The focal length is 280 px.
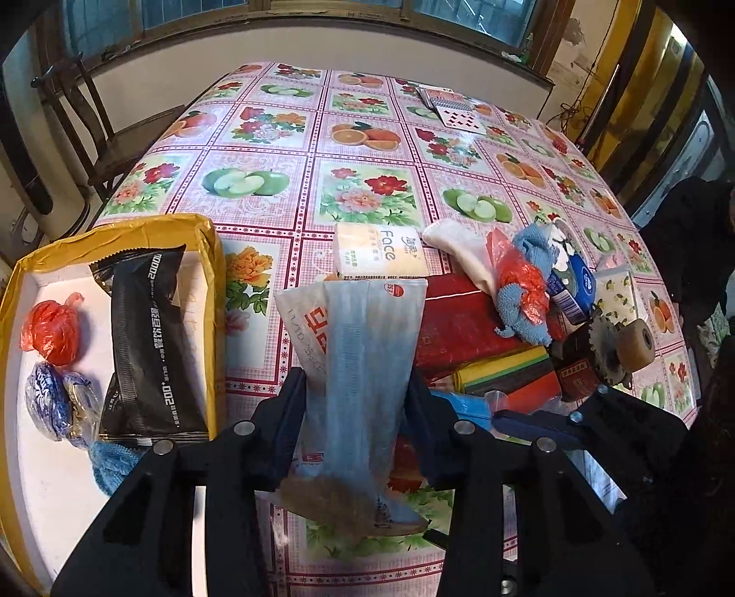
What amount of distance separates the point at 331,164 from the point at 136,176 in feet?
0.740

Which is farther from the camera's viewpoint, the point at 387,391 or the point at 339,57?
the point at 339,57

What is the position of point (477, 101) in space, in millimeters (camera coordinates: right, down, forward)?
(282, -451, 477)

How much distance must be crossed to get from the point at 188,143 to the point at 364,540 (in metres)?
0.410

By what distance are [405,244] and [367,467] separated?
16.0 centimetres

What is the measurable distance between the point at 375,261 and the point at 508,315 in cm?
9.7

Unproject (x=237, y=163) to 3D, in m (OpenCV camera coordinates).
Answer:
(-0.122, -0.146, 0.256)

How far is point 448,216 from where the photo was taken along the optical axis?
0.848 feet

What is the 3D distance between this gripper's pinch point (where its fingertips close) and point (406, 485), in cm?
8.4

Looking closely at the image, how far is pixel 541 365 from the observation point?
17.0 cm

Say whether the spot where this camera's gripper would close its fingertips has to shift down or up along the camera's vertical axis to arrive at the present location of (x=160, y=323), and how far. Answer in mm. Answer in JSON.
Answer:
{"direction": "up", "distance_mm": 22}

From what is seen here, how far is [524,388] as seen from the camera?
162 millimetres

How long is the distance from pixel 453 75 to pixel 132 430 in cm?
146.6

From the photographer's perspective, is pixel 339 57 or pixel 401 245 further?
pixel 339 57

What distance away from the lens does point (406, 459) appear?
0.439 feet

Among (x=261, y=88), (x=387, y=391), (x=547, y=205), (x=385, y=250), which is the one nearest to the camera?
(x=387, y=391)

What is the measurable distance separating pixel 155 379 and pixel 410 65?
136.2cm

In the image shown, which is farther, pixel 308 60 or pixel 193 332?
pixel 308 60

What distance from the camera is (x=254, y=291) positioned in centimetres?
19.4

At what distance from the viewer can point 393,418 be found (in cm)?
9.9

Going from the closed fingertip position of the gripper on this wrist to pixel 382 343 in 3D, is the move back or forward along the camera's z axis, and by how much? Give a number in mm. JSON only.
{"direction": "back", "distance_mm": 24}

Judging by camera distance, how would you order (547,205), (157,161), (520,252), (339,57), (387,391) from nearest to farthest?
1. (387,391)
2. (520,252)
3. (157,161)
4. (547,205)
5. (339,57)

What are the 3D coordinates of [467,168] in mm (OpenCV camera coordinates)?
(147, -171, 316)

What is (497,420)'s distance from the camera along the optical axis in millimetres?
131

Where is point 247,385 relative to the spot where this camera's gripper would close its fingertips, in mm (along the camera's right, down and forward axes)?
(-65, 18, 31)

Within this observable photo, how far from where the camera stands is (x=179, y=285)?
0.179m

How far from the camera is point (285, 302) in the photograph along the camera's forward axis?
0.116 metres
